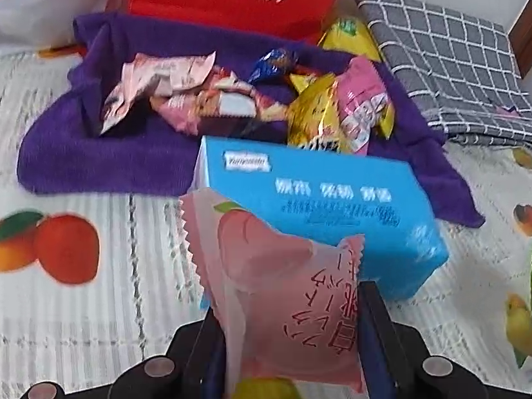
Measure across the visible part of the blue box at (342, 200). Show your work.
Physical size ≈ 15.4 cm
Edge pixels: (237, 139), (445, 260)
Size in pixels = √((445 − 237)² + (260 − 139)²) = 241 px
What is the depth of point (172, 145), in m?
0.300
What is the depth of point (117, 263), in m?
0.219
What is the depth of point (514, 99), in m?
0.593
